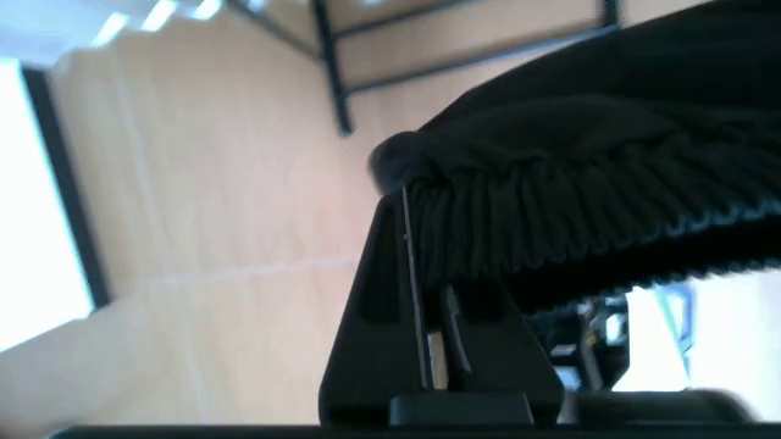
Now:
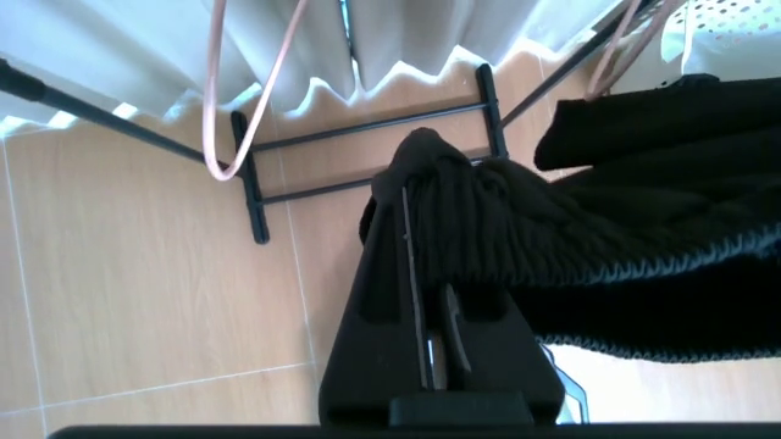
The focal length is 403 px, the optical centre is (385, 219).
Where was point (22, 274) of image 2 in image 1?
[141, 167]
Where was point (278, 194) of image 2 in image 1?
[360, 85]
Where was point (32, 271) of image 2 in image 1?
[148, 163]
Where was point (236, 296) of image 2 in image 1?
[323, 188]
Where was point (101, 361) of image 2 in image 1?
[211, 244]
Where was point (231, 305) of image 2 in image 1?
[319, 196]
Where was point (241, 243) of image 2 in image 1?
[326, 135]
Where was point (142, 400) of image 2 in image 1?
[247, 279]
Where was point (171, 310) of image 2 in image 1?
[266, 200]
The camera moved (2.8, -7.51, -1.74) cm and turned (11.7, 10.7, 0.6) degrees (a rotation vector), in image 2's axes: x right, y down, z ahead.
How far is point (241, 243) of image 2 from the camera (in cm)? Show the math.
In image 1: (326, 135)
Lens distortion: small
With the camera's turn undone = (326, 135) rotated by (-11.7, -10.7, -0.6) degrees = (247, 218)
Shift in y = 218 - 243 = -25 px
Pixels from centre = 218 - 219 = -1 px
Depth = (focal length · move down - pixels from centre · move ahead) / shift = (403 · (-7.51) - (-1) · (-1.74)) / (-25) = (-3026.53 - 1.74) / (-25) = -3028.27 / (-25) = 121.1 cm
